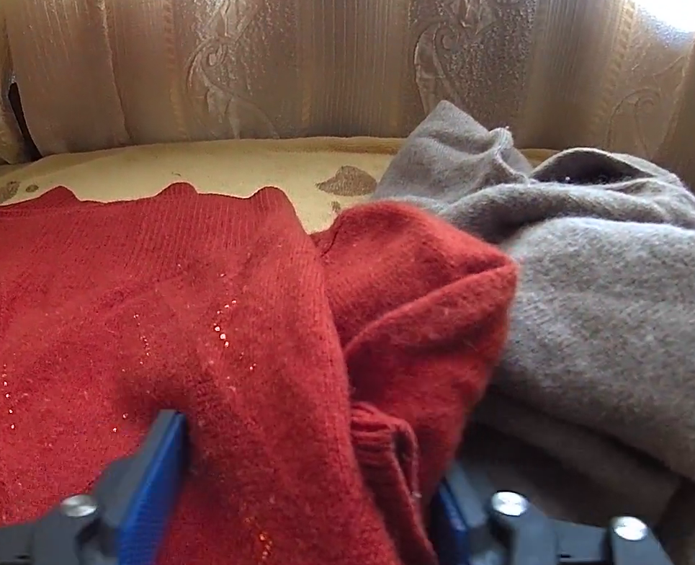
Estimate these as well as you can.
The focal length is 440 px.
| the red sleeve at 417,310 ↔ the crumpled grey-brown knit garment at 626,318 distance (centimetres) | 6 |
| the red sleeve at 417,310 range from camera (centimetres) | 10 |
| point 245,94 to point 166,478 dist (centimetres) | 30 |
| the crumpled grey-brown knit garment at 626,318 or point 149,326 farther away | point 149,326 |
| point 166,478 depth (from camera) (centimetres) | 8 |
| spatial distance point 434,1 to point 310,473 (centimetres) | 29 |
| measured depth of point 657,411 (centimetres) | 9 |
